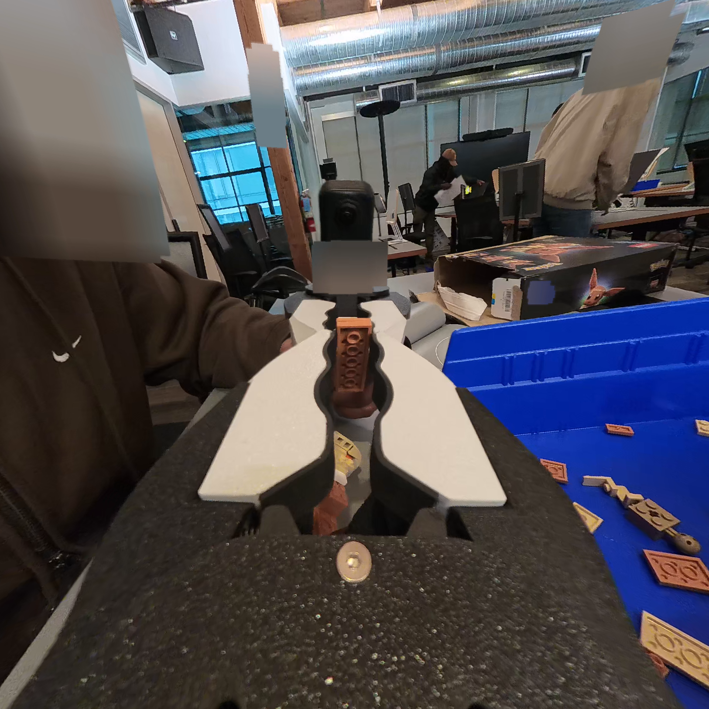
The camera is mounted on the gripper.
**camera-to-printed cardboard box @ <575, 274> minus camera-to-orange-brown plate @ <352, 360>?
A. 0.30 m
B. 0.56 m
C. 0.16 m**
A

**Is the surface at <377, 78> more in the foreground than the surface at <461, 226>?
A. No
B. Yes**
A

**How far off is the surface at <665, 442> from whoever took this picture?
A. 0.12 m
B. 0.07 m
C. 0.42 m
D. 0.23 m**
D

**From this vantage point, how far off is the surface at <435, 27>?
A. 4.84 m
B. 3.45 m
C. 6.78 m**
B

